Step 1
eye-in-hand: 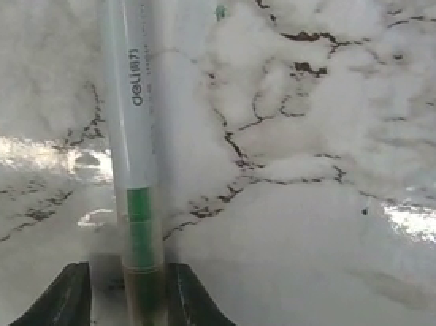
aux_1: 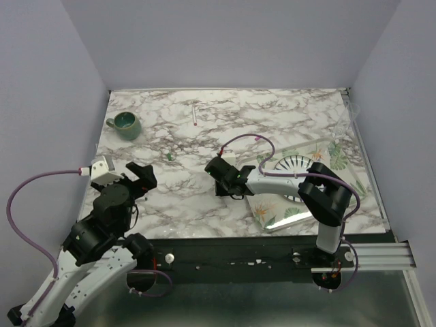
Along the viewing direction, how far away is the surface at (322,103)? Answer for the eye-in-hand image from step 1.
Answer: around 13.7 centimetres
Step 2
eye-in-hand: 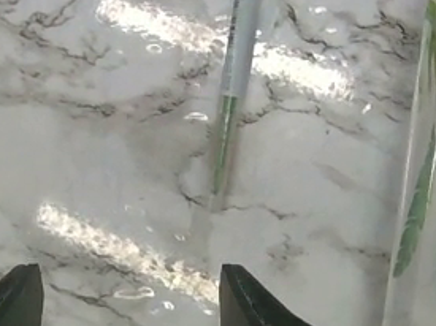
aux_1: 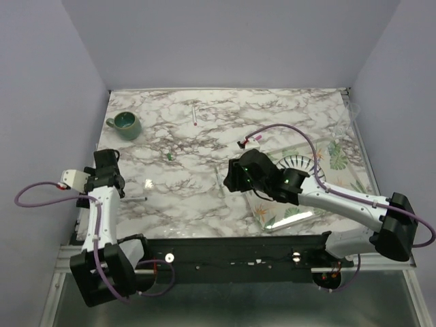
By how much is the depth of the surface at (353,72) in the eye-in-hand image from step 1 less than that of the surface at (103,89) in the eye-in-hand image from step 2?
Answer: 17.4 centimetres
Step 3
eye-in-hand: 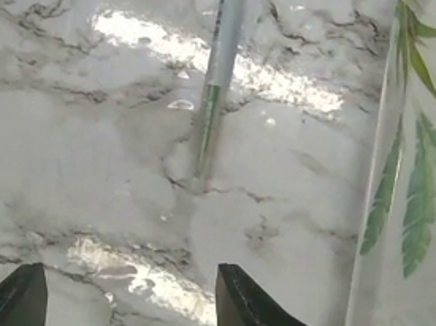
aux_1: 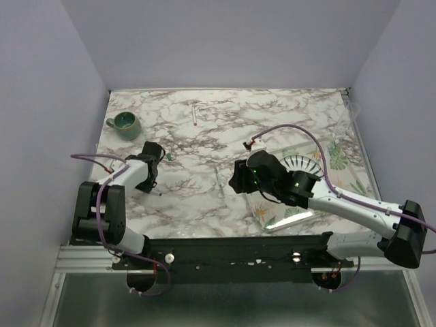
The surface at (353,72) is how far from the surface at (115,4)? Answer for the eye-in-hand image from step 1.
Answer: around 5.3 centimetres
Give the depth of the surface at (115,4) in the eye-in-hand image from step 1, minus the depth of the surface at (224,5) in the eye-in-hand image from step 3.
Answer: -17.9 centimetres
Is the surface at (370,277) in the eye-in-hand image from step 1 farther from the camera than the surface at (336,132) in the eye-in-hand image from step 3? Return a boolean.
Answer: false
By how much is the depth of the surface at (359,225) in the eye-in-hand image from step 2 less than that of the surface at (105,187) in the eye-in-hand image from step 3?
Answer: 4.5 centimetres
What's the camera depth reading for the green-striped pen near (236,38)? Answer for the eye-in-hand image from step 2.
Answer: around 29.3 centimetres
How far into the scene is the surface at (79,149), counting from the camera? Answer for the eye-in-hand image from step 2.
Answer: around 31.2 centimetres
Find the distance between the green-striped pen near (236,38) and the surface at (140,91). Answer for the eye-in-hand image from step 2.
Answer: around 5.3 centimetres
